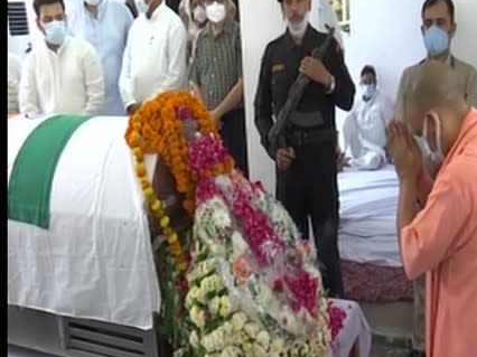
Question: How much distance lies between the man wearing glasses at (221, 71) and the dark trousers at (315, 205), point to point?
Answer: 0.80m

